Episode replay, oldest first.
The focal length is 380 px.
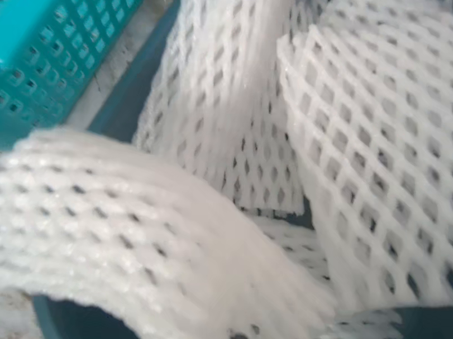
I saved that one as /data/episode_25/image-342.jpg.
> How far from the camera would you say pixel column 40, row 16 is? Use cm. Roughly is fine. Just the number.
12
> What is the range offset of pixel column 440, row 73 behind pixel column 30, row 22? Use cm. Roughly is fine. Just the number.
2
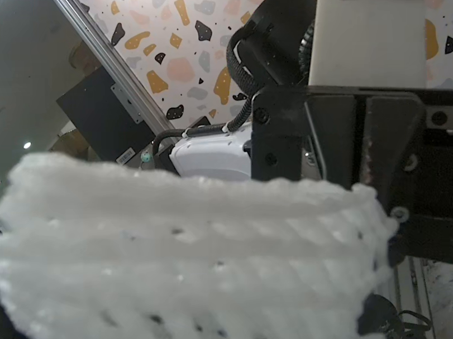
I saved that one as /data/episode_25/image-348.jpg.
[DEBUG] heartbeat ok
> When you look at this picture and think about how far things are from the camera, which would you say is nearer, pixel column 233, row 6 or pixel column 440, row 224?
pixel column 440, row 224
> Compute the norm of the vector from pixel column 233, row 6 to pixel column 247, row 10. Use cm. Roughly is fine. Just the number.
3
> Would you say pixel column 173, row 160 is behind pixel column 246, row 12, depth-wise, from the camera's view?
No.
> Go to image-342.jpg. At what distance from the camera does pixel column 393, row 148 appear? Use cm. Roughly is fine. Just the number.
13
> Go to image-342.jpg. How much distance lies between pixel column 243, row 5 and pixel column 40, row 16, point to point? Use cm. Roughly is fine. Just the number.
7
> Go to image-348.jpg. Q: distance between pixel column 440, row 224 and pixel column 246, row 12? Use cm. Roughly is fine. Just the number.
62
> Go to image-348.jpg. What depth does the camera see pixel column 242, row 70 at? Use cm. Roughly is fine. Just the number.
26
